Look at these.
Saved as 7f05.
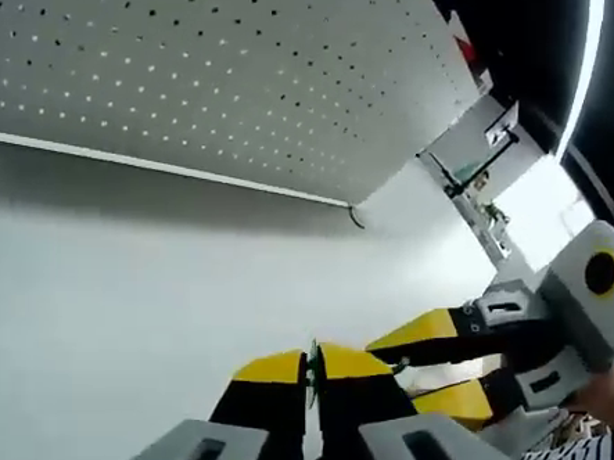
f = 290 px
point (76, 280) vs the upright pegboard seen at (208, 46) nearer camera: Point (76, 280)
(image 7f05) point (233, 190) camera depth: 409 mm
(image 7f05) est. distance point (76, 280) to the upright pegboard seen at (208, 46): 245 mm
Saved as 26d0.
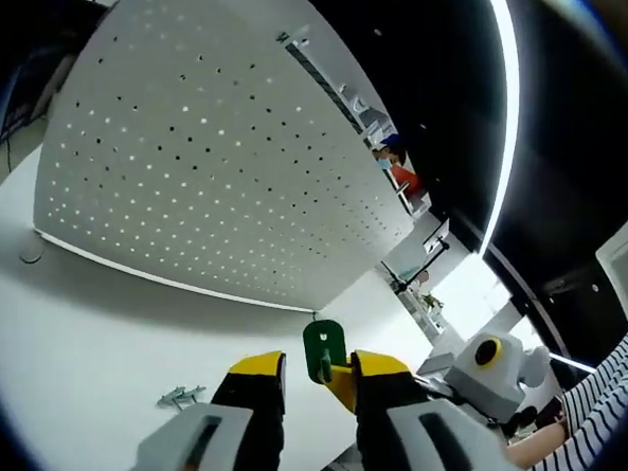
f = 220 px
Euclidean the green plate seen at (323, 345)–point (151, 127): 257 mm
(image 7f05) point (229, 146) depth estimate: 353 mm
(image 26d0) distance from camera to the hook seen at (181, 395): 188 mm
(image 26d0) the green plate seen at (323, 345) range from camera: 122 mm
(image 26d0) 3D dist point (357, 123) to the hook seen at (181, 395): 2949 mm
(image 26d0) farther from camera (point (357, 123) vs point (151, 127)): Point (357, 123)
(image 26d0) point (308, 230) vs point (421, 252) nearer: Point (308, 230)
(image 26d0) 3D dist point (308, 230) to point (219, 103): 250 mm
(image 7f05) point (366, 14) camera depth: 252 mm
